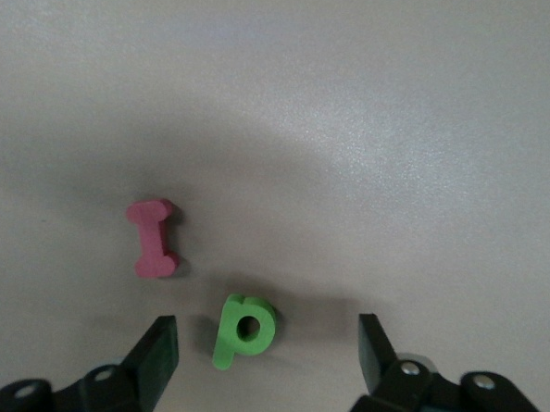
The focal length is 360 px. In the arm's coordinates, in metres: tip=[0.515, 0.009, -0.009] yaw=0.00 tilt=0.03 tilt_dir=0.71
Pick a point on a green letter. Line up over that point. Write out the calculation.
Green letter: at (241, 329)
Spot straight below the gripper: (268, 325)
Gap right in the picture ≈ -0.012 m
Gap up in the picture ≈ 0.000 m
Picture right, in the arm's axes = (cos(yaw), sin(yaw)) = (cos(0.00), sin(0.00)) = (1.000, 0.000)
Picture up, in the arm's axes = (-sin(yaw), cos(yaw)) = (0.000, 1.000)
Move = gap right * picture right + gap up * picture up = -0.012 * (1.000, 0.000) + 0.000 * (0.000, 1.000) = (-0.012, 0.000) m
Goal = tip + move = (0.515, 0.009) + (-0.012, 0.000) = (0.503, 0.009) m
Distance to move = sqrt((-0.012)^2 + 0.000^2) = 0.012 m
Already lined up (within 0.02 m)? 0.012 < 0.02, so yes
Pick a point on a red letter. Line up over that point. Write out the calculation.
Red letter: at (154, 238)
Spot straight below the gripper: (268, 325)
Gap right in the picture ≈ -0.046 m
Gap up in the picture ≈ 0.044 m
Picture right, in the arm's axes = (cos(yaw), sin(yaw)) = (cos(0.00), sin(0.00)) = (1.000, 0.000)
Picture up, in the arm's axes = (-sin(yaw), cos(yaw)) = (0.000, 1.000)
Move = gap right * picture right + gap up * picture up = -0.046 * (1.000, 0.000) + 0.044 * (0.000, 1.000) = (-0.046, 0.044) m
Goal = tip + move = (0.515, 0.009) + (-0.046, 0.044) = (0.469, 0.053) m
Distance to move = sqrt((-0.046)^2 + 0.044^2) = 0.064 m
Already lined up (within 0.02 m)? 0.064 >= 0.02, so no
